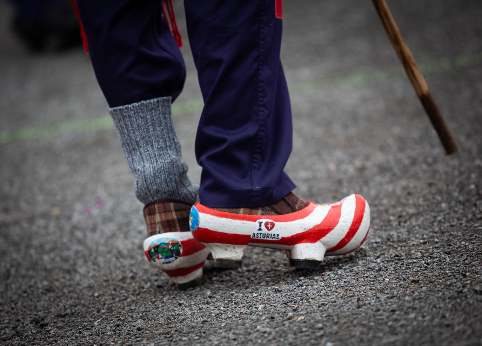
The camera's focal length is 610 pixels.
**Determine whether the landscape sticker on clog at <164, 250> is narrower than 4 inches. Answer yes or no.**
yes

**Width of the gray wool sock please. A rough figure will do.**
Probably around 4 inches.

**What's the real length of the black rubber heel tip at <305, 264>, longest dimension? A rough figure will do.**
Somewhere around 2 inches.

